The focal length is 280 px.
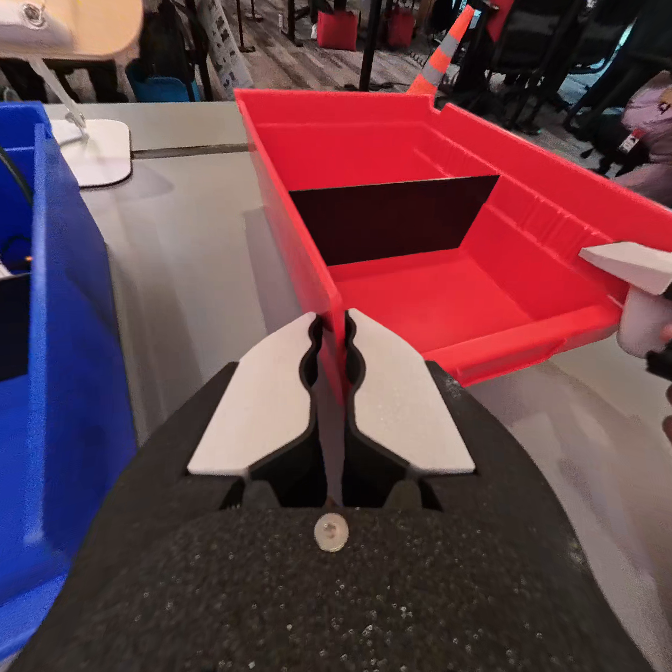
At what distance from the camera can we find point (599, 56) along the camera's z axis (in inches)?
93.56

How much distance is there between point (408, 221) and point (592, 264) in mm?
135

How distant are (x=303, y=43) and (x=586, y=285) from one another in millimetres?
4541

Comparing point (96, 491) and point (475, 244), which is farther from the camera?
point (475, 244)

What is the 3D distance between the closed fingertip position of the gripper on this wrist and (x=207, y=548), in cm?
10.8

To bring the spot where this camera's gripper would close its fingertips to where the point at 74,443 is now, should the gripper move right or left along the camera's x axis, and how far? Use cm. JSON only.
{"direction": "left", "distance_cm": 9.0}

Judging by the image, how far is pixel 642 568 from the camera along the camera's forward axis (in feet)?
0.55

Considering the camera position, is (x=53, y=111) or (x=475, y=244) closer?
(x=475, y=244)

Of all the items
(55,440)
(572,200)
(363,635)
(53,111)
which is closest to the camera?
(363,635)

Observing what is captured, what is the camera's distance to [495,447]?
6.7 centimetres

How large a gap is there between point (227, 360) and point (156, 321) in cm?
7.0

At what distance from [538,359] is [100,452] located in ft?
0.77

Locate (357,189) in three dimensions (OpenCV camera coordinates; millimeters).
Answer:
(16, -108, 209)

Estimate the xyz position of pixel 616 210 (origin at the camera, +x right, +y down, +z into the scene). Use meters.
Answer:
(0.179, -0.080, 0.180)

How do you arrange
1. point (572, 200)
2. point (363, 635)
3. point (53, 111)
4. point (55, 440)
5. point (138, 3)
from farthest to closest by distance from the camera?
1. point (53, 111)
2. point (138, 3)
3. point (572, 200)
4. point (55, 440)
5. point (363, 635)

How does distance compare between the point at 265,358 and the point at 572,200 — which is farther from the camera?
the point at 572,200

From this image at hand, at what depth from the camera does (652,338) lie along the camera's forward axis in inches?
6.44

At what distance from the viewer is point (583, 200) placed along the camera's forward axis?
195mm

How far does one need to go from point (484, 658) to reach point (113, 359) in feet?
0.69

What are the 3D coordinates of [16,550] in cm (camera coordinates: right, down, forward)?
(-16.0, 10.8, 14.1)

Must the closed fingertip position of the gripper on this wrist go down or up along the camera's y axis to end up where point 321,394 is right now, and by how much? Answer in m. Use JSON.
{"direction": "down", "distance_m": 0.053}

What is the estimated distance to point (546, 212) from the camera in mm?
216

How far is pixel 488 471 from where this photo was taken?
62mm

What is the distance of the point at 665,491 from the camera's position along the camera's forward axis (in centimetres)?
19.6

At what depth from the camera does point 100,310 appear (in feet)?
0.58

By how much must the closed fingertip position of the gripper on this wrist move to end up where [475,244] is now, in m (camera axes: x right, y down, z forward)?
(0.138, -0.079, 0.133)

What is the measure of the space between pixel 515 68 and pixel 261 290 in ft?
9.66
